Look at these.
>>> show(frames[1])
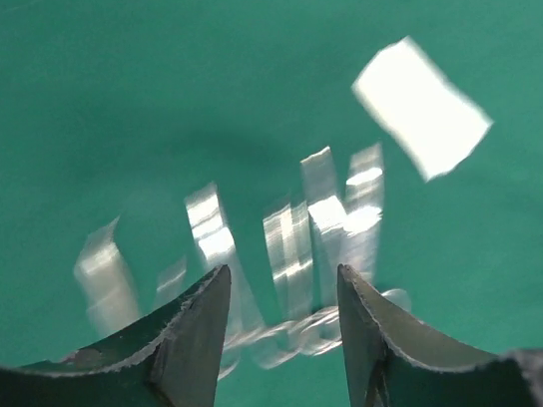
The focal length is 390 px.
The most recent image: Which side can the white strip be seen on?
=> Right
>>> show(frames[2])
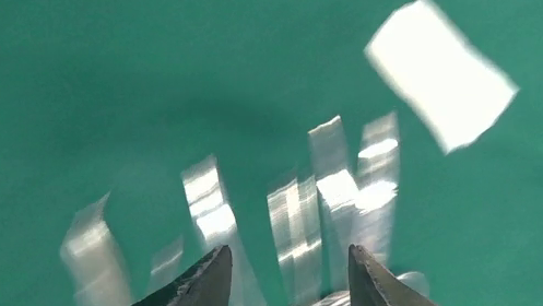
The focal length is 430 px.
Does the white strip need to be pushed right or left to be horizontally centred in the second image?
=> Left
